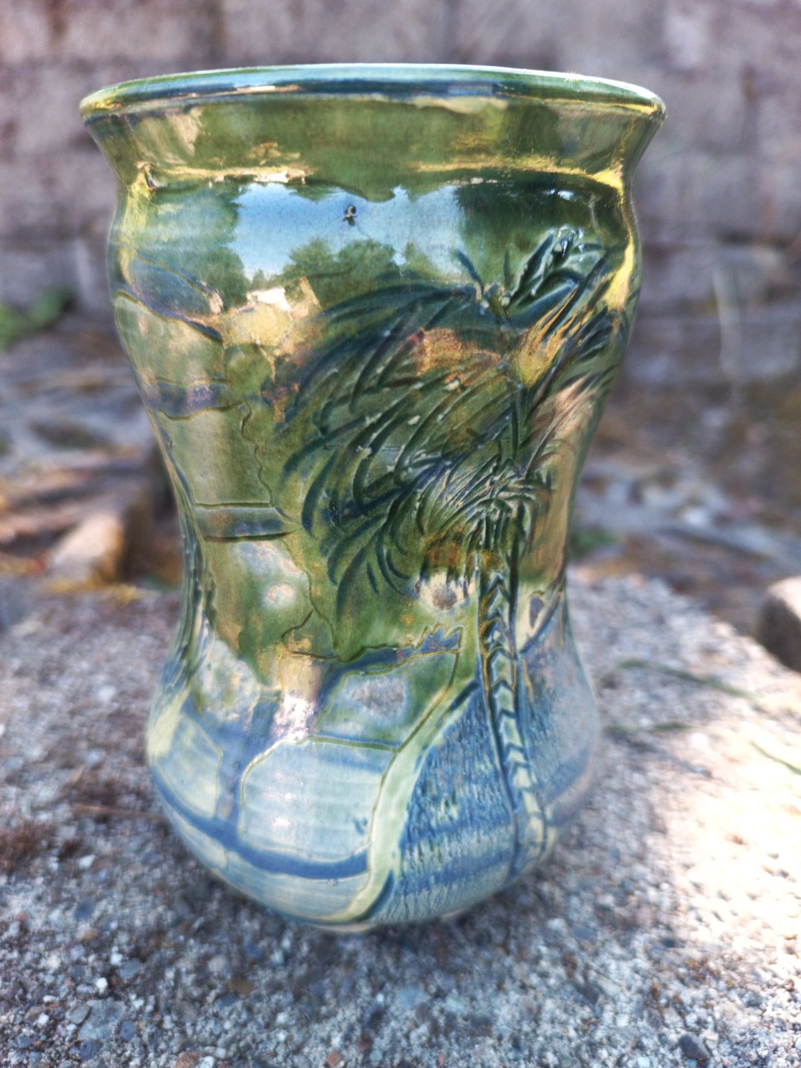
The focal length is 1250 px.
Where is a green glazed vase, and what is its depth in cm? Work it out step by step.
Location: (371, 456)
Opposite edges: (371, 924), (377, 72)
Span in the image = √((377 − 371)² + (924 − 72)²) = 852 px
True span ≈ 17.8 cm
Distance from the camera = focal length × true span ÷ span in the image = 1250 × 17.8 ÷ 852 = 26.1 cm
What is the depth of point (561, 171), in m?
0.245
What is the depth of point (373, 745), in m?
0.282
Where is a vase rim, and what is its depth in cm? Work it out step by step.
Location: (371, 85)
Opposite edges: (85, 97), (653, 93)
Span in the image = √((653 − 85)² + (97 − 93)²) = 568 px
True span ≈ 10.3 cm
Distance from the camera = focal length × true span ÷ span in the image = 1250 × 10.3 ÷ 568 = 22.7 cm
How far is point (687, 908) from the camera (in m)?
0.324
